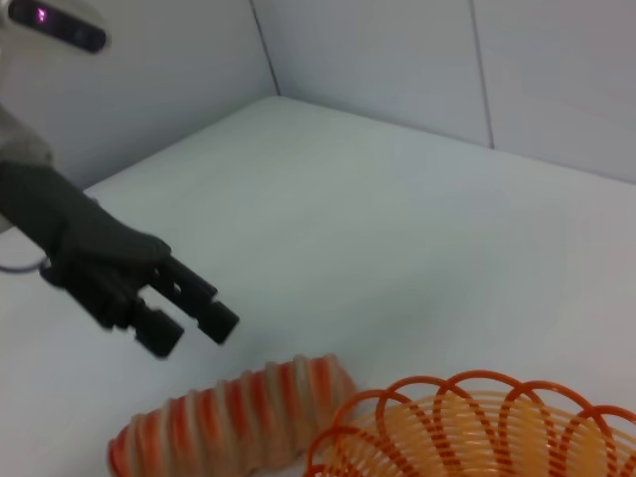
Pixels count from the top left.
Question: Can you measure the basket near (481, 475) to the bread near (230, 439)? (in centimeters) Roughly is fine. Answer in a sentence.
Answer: A straight line from the basket near (481, 475) to the bread near (230, 439) would be 13 cm long.

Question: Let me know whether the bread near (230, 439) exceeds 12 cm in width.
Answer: No

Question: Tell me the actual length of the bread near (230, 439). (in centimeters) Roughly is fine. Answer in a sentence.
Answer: The length of the bread near (230, 439) is about 14 cm.

